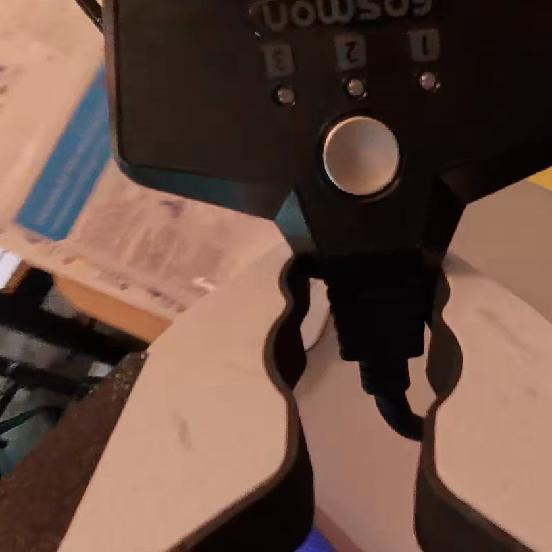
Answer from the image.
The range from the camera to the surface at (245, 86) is 0.11 metres.
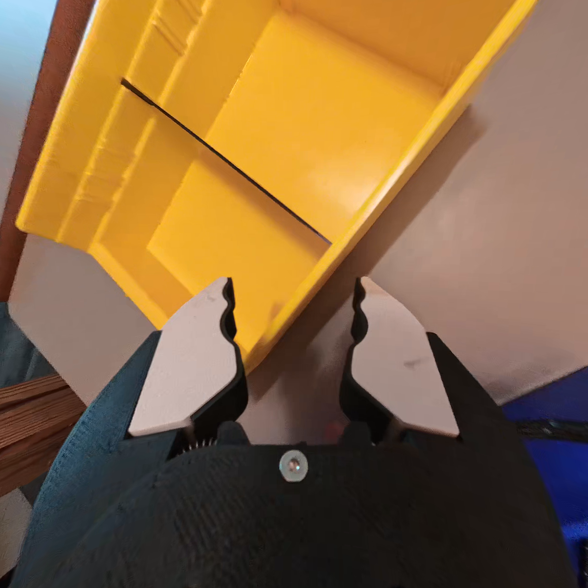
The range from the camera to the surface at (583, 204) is 0.16 metres.
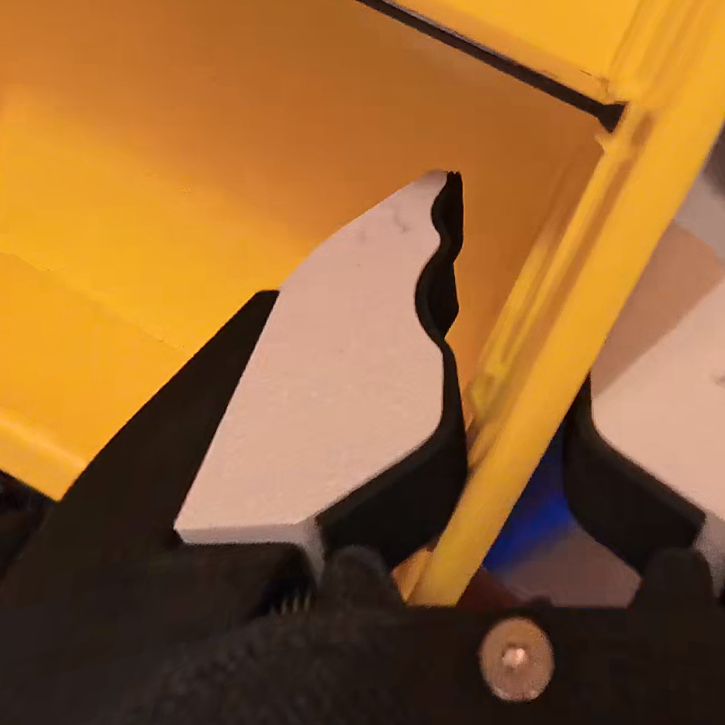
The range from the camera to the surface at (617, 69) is 0.12 metres.
